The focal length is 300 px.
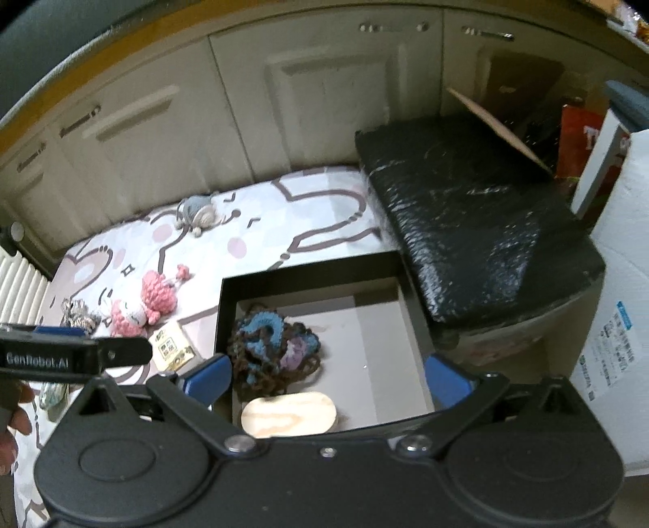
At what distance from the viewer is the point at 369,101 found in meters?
0.403

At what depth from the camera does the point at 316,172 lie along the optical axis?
0.493 meters

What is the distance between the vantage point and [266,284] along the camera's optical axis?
337 mm

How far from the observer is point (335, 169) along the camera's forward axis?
0.493m

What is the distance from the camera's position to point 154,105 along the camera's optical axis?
0.346 meters

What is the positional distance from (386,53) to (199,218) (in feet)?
1.217

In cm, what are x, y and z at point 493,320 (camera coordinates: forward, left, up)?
(25.7, -15.6, -3.7)

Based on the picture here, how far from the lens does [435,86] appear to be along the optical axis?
39.0 centimetres

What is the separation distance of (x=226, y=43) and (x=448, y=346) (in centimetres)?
47.5

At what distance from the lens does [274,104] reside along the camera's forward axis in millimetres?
388

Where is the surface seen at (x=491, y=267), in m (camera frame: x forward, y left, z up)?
(0.275, -0.163, 0.014)

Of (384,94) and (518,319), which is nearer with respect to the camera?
(518,319)

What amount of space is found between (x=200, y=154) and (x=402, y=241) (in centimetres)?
36.1

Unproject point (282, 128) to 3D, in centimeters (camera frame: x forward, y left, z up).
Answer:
(42.4, 7.5, 23.9)

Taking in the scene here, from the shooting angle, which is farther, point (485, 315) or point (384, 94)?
point (384, 94)

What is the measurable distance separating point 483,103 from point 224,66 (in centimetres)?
42.8

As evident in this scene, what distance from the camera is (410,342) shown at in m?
0.317

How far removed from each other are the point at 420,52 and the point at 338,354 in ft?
1.450

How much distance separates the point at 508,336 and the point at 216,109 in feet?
1.660

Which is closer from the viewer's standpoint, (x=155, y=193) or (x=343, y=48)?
(x=343, y=48)

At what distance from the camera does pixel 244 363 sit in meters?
0.273
